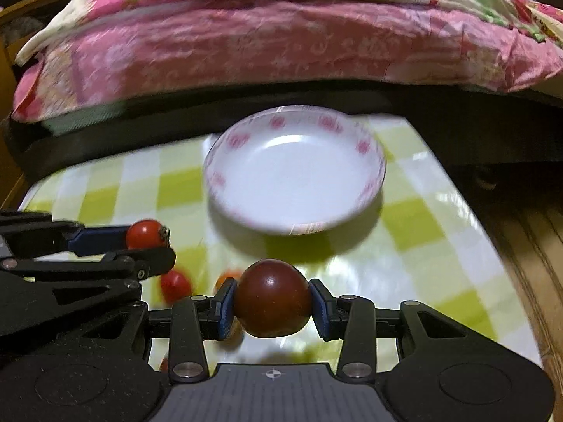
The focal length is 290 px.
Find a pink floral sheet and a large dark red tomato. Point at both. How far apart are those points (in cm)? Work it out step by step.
Pink floral sheet: pixel (192, 44), depth ≈ 29.1 cm
Large dark red tomato: pixel (272, 296), depth ≈ 11.8 cm
Offset in the image plane ≈ 25.9 cm
Depth offset = 29.1 − 11.8 = 17.3 cm
Total distance = √(offset in the image plane² + depth offset²) = √(25.9² + 17.3²) = 31.1 cm
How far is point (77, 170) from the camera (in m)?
0.347
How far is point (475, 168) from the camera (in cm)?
67.4
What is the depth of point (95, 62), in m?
0.286
